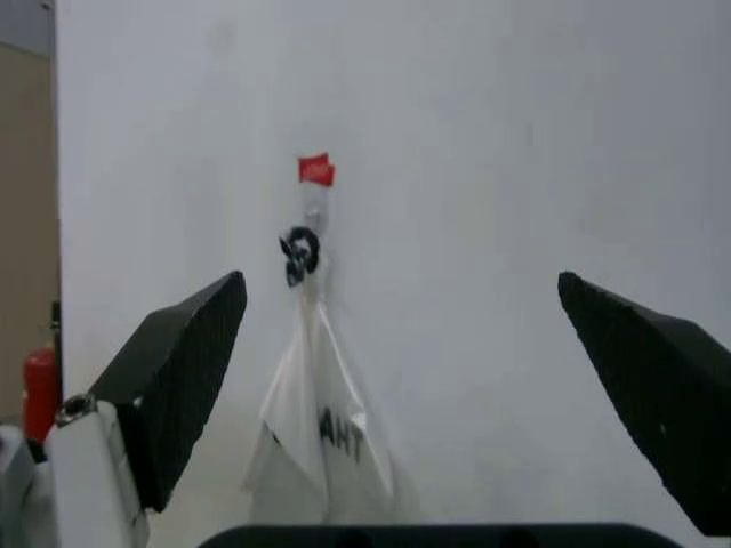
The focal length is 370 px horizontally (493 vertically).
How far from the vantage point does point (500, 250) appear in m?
0.367

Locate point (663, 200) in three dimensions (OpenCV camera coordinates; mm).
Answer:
(251, -48, 303)

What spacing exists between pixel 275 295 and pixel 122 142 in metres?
0.459

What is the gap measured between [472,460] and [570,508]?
0.091 metres

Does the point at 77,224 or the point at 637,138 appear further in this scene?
the point at 77,224

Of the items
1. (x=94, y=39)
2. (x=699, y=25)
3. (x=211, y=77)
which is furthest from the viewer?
(x=94, y=39)

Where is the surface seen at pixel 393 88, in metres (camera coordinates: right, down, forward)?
(0.037, -0.162, 0.420)

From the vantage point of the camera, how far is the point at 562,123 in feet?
1.112

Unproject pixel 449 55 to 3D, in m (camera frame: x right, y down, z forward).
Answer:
(0.093, -0.175, 0.387)

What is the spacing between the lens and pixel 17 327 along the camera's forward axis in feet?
6.028

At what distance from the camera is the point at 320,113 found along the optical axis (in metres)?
0.456

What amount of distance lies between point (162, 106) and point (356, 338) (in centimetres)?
47.0

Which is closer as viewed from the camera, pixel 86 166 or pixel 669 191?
pixel 669 191

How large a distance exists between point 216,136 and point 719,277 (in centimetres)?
58.8

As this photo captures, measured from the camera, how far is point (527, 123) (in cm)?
35.3

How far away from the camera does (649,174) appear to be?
307 mm

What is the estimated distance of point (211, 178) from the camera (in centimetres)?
56.1

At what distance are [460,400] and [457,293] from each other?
3.29 inches

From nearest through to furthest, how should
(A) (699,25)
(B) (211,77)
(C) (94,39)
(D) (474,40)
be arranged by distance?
(A) (699,25) → (D) (474,40) → (B) (211,77) → (C) (94,39)

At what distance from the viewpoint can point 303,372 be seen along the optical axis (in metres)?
0.472

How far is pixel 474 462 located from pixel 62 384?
1.024 m

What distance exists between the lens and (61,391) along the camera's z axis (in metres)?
0.921

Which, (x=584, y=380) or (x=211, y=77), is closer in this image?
(x=584, y=380)
